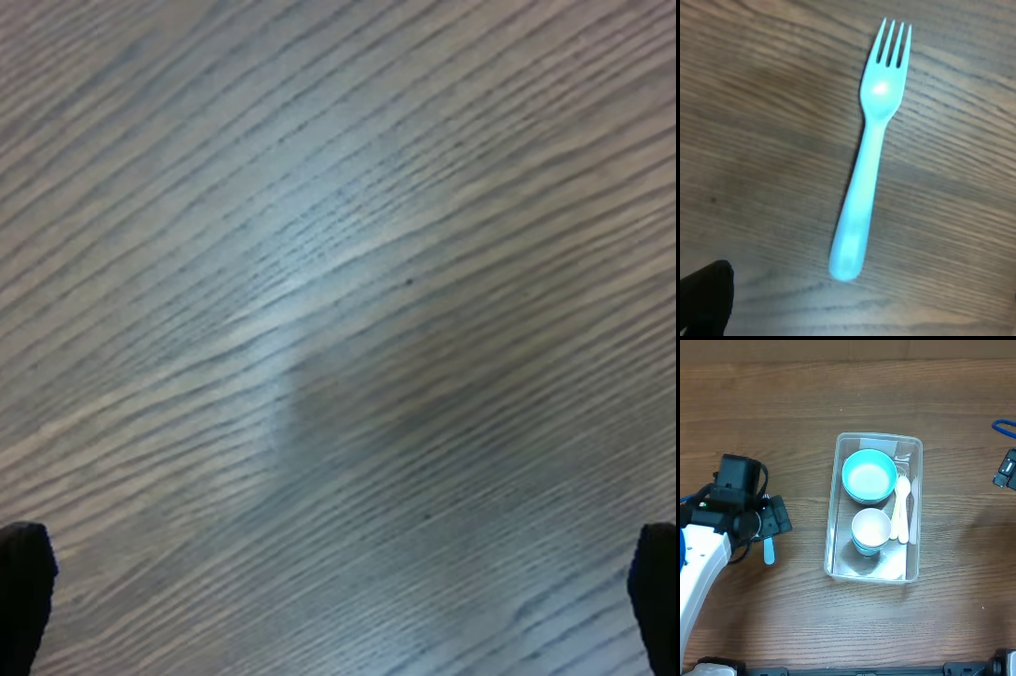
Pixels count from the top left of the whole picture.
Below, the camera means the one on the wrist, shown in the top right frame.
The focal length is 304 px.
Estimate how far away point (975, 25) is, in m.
0.183
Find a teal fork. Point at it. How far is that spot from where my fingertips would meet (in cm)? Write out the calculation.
Where the fingertips would meet: at (874, 276), depth: about 9.5 cm
Teal fork: at (870, 149), depth: about 18.0 cm
Forward = object depth - fingertip depth = 18.0 - 9.5 = 8.5 cm
Right of the fingertips: about -0.4 cm
Down from the fingertips: about -4.6 cm
Straight-line distance = sqrt(forward^2 + right^2 + down^2) = sqrt(8.5^2 + (-0.4)^2 + (-4.6)^2) = 9.7 cm
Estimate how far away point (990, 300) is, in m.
0.216
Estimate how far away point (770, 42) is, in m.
0.172
